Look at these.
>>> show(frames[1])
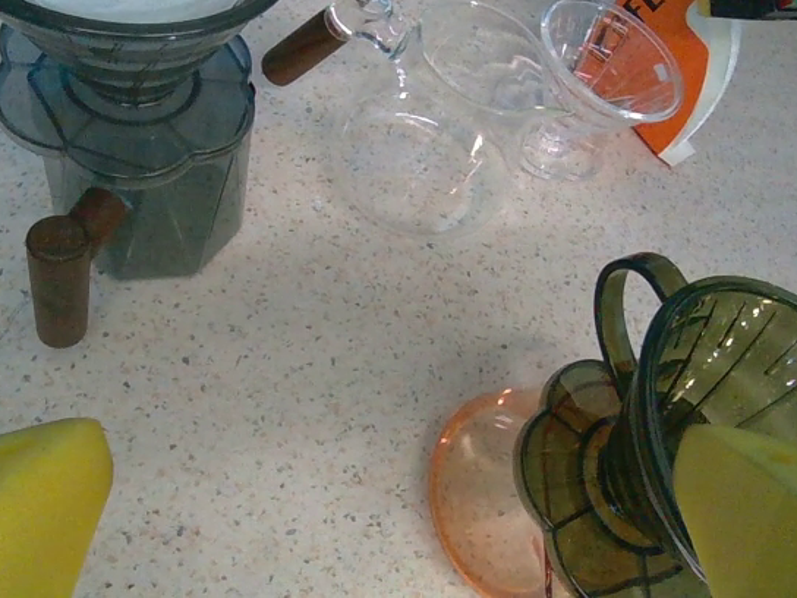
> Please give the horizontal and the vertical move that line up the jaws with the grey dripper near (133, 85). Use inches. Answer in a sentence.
Translate 3.4 in left and 1.3 in up.
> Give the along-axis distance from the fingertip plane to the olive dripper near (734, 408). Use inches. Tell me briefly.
About 3.5 in.
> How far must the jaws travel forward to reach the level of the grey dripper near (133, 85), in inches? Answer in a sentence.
That'd be 4.9 in.
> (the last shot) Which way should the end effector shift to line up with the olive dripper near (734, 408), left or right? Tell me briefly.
Right!
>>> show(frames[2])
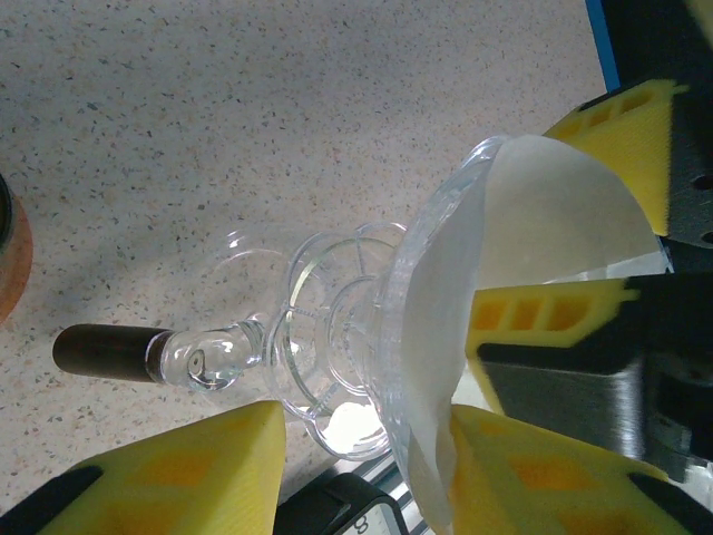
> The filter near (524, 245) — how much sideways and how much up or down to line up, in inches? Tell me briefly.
2.1 in right and 0.6 in up, roughly.
